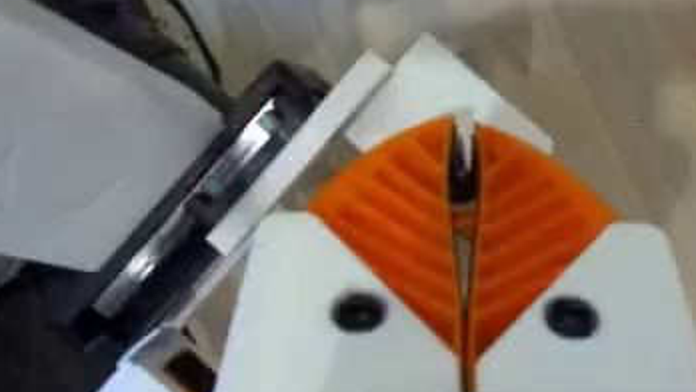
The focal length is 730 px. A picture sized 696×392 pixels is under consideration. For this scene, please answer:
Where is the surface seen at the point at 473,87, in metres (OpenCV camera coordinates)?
(0.038, -0.033, 0.218)

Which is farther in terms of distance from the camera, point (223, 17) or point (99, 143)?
point (223, 17)

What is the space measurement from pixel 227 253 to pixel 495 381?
0.12 metres

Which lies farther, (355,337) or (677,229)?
(677,229)

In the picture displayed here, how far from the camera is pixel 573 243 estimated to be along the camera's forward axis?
13.3cm

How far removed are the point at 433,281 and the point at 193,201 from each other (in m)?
0.10

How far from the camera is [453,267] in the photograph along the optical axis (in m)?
0.13

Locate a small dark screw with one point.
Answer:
[461,163]

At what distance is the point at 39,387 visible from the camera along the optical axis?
5.765 ft

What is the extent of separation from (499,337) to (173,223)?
0.12 meters

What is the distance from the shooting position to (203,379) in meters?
0.26

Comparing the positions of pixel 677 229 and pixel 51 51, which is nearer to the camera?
pixel 51 51

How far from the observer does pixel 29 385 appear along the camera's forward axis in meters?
1.76

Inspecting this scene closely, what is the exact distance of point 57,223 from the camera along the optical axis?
195mm

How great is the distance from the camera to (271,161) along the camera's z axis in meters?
0.21

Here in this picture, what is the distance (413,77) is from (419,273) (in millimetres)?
97

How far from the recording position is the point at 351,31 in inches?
15.27

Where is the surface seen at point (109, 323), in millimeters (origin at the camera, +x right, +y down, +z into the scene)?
(-69, 36, 230)
